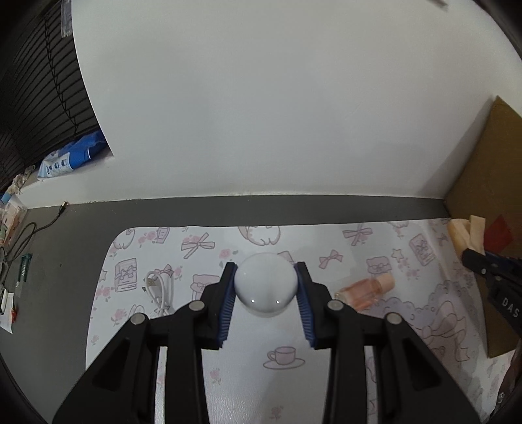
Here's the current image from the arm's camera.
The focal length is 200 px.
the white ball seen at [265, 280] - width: 1.4 inches.
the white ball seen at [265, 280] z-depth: 4.3 inches.
